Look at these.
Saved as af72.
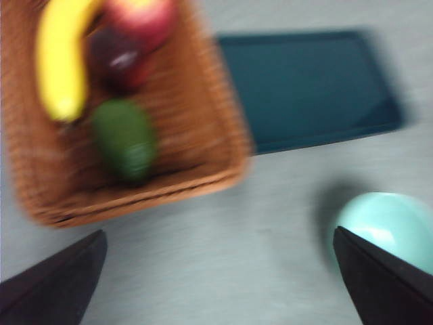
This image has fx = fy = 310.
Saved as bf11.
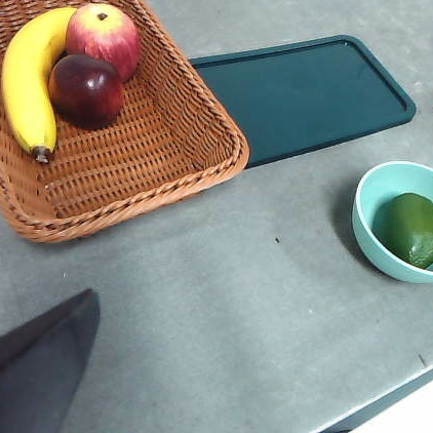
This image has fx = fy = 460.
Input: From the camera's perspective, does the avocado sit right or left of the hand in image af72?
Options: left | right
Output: left
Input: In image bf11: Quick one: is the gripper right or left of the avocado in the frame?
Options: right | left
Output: left
